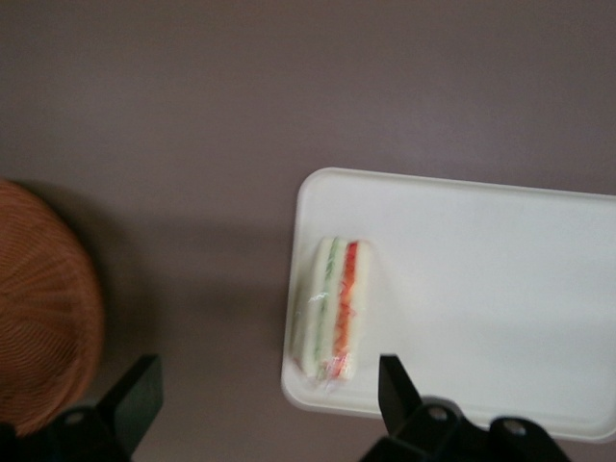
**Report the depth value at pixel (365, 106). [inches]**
It's 15.2 inches away.

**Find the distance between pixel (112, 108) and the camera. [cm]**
Close to 39.8 centimeters.

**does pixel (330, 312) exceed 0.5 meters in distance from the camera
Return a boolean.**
false

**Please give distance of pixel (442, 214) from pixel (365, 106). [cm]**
Estimated: 13.9 centimeters.

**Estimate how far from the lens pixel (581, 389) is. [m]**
Estimated at 0.411 meters.

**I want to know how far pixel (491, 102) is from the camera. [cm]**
Approximately 37.8 centimeters.

